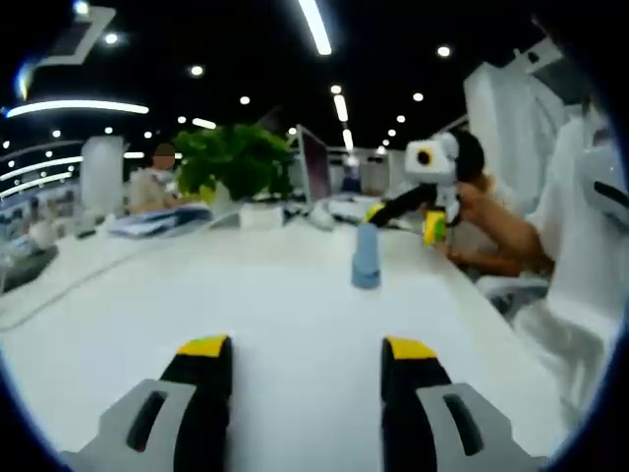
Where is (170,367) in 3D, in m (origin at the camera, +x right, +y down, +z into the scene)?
(-0.062, 0.053, 0.063)

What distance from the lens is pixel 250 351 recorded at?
0.374ft

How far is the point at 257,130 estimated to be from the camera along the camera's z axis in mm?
438

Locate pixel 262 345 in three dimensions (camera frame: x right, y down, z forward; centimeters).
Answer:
(-3.3, 6.5, 12.1)

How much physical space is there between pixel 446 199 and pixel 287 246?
24.9cm

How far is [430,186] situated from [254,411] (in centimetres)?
33.2

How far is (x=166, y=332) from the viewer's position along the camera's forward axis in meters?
0.115

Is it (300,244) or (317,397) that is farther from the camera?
(300,244)

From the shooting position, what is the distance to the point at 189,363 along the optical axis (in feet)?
0.226

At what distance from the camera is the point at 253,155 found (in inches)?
17.65

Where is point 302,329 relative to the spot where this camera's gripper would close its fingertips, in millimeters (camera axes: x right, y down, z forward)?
(-6, 10, 14)

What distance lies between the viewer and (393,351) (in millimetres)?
91

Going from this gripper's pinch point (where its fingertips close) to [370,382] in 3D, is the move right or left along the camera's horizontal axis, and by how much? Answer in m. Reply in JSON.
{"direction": "right", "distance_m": 0.032}

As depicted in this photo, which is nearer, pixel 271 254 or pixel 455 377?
pixel 455 377

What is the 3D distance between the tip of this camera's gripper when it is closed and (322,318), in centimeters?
3.1

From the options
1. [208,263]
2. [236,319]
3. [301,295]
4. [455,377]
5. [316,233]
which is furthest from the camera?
[316,233]

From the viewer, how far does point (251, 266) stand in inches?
9.70

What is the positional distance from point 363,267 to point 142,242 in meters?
0.438

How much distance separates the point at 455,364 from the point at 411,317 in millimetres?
59

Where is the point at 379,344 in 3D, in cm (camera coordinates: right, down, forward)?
(4.3, 6.6, 12.2)

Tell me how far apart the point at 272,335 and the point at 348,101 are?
4.712m

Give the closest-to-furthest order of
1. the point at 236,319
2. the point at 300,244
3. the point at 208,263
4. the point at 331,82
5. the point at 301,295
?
the point at 236,319 < the point at 301,295 < the point at 208,263 < the point at 300,244 < the point at 331,82

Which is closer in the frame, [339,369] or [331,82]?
[339,369]

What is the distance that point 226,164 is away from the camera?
399 millimetres

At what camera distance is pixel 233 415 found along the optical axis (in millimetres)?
68

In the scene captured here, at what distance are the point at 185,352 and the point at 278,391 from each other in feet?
0.164

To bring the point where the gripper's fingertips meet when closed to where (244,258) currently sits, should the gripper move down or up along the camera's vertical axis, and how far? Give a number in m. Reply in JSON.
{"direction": "up", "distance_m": 0.031}
